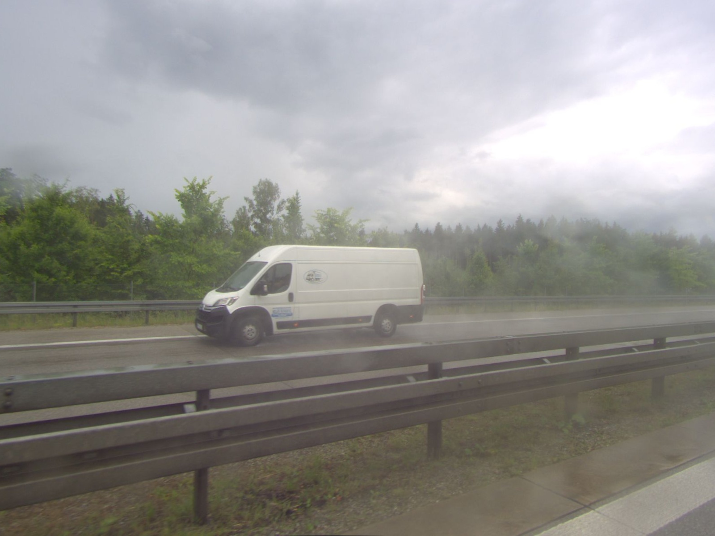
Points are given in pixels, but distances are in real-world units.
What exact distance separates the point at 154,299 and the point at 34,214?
5393 millimetres

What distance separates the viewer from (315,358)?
122 inches

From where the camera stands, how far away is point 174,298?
46.8 feet

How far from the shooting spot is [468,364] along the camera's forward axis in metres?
4.55

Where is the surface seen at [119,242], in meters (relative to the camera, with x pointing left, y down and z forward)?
(9.21, -0.94, 16.55)

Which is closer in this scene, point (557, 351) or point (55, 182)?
point (557, 351)

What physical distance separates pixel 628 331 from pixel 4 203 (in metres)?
18.2

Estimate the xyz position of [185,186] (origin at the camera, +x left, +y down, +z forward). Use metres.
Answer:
(6.99, -3.18, 17.47)

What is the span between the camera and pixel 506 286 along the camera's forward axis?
2899 cm

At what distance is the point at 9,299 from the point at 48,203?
15.1ft

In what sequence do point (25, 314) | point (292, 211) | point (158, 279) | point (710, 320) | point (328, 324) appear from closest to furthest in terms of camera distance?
point (710, 320) → point (328, 324) → point (25, 314) → point (158, 279) → point (292, 211)

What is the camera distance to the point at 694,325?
6524 millimetres

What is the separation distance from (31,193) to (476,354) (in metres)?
16.6

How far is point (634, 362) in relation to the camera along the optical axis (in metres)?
5.23

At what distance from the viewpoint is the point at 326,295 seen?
1139 centimetres

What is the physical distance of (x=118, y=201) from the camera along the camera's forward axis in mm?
16873

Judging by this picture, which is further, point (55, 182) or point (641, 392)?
point (55, 182)

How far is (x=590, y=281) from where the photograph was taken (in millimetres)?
34207

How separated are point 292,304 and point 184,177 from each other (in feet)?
30.1

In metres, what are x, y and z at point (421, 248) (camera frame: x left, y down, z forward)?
(-1.91, -0.55, 13.33)

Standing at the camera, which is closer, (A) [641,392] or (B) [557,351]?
(B) [557,351]

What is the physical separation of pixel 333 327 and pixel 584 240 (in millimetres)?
29491

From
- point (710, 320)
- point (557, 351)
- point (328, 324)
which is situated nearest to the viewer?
point (557, 351)
